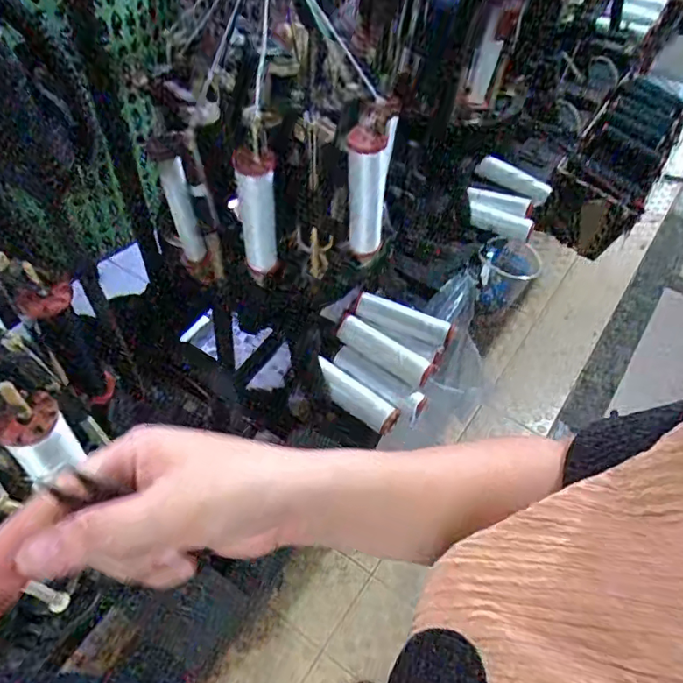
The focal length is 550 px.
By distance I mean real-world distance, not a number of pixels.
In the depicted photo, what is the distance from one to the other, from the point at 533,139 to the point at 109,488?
0.967 meters

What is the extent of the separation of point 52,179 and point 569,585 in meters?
0.599

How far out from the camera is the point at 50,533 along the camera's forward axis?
22.2 centimetres

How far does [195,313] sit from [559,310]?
1.230m

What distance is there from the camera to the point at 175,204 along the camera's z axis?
0.579 metres

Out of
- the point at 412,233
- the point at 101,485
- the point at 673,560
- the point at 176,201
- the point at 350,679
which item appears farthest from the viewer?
the point at 350,679

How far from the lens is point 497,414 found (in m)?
1.508

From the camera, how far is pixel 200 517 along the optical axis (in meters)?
0.244

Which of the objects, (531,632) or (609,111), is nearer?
(531,632)

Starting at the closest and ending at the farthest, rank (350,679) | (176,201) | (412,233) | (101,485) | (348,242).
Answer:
1. (101,485)
2. (176,201)
3. (348,242)
4. (412,233)
5. (350,679)

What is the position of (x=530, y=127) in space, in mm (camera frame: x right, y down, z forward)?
(329, -373, 958)

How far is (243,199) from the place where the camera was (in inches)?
21.94

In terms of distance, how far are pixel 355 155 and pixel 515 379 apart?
3.817 feet

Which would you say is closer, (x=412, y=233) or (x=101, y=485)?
(x=101, y=485)

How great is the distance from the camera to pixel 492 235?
3.135 ft

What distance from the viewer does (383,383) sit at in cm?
79.4

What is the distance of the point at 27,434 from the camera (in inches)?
13.97

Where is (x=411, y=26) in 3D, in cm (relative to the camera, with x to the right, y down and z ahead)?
(9.6, -43.3, 75.6)

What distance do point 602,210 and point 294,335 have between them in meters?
0.694

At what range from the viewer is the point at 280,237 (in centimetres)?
64.6

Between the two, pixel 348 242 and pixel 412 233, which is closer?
pixel 348 242

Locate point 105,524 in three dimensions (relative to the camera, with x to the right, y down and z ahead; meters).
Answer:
(-0.098, 0.076, 0.228)

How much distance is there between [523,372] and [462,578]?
139.7 centimetres
